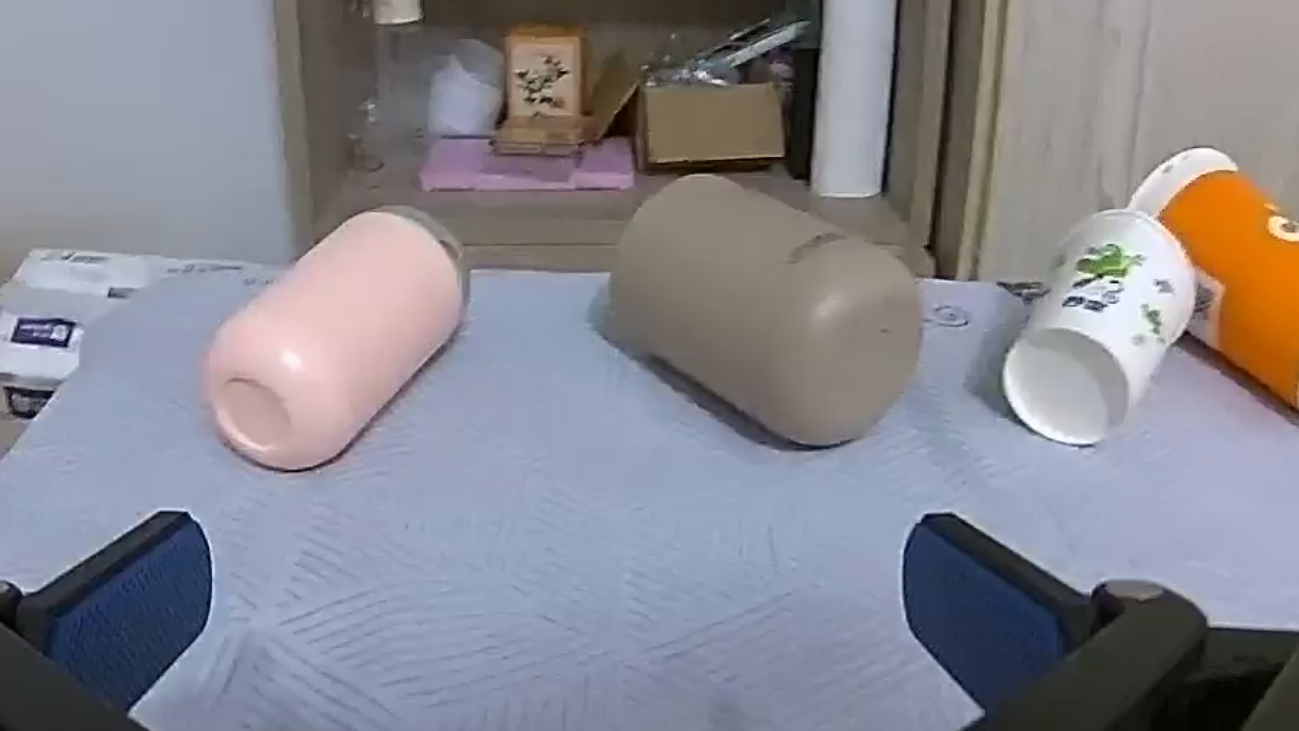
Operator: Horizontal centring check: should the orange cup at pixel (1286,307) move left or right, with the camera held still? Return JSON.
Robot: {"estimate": "left"}
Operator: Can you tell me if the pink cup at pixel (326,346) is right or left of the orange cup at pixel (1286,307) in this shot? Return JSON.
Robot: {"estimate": "left"}
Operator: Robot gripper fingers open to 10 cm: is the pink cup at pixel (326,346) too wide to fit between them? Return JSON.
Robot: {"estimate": false}
